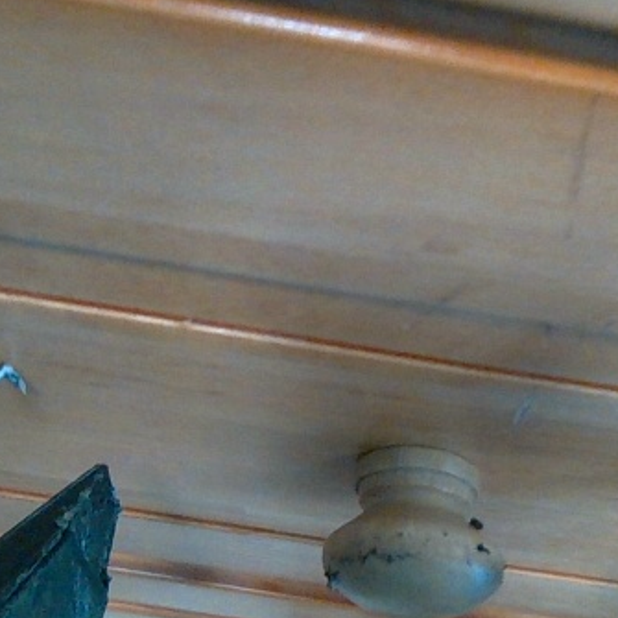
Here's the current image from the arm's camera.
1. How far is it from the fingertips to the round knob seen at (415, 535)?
1.0 centimeters.
